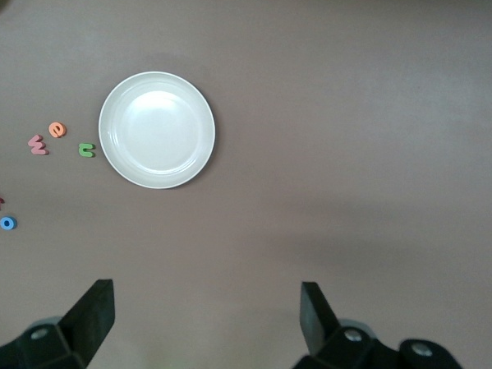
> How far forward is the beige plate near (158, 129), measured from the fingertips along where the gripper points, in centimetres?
About 41.0 cm.
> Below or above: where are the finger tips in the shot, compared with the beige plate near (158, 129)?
Below.
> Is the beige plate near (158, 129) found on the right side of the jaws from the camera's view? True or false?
False
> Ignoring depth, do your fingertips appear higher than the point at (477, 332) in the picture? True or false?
True.
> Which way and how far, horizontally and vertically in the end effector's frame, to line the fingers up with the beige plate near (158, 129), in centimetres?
Left: 11.4 cm, up: 9.0 cm.
